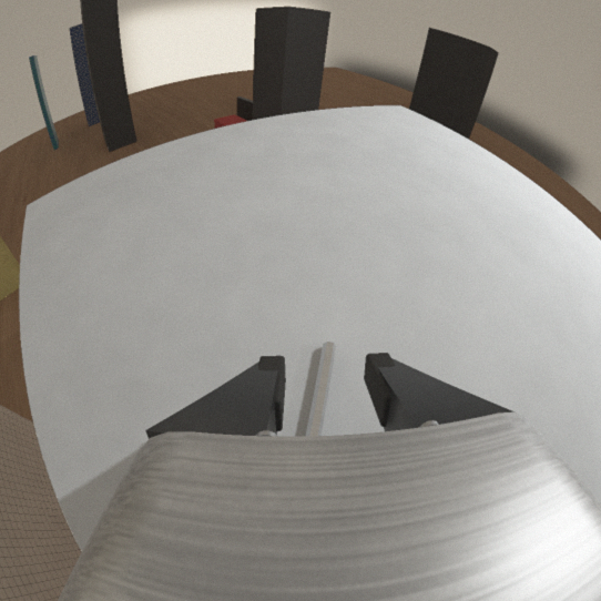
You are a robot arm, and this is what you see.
### I'd like the distance from the camera to pixel x=79, y=237. Use centimetres. A rough figure will do. Just the number.
21

### What's the distance to pixel x=286, y=136 from the camera position? Use centimetres. A rough figure will do. Just the number.
36

### Determine whether pixel x=291, y=175 is positioned at a distance of less than 10 centimeters from the camera.
No

### Need depth of pixel x=421, y=287 from the camera. Use centimetres. A rough figure will do. Just the number.
21

### ok so pixel x=372, y=230 and pixel x=99, y=472, which one is further away from the camera in this shot
pixel x=372, y=230

### Can you tell how far pixel x=164, y=155 is from the camera? Use centimetres. A rough figure will do. Just the number.
31

### What is the Euclidean distance between pixel x=164, y=155 and pixel x=372, y=230? Use centimetres. A rough figure will do. Just the number.
27

